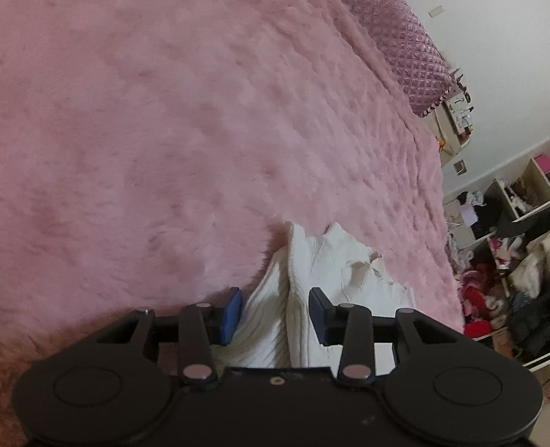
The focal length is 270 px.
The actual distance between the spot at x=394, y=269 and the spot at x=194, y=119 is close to 35 centimeters.
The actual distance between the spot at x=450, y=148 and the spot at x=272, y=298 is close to 172 centimeters.
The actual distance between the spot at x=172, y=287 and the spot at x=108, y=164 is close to 7 centimeters.
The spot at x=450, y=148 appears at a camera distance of 138 centimeters.
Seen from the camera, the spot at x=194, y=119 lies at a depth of 18 centimeters.
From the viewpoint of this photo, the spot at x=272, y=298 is 16 centimeters away.
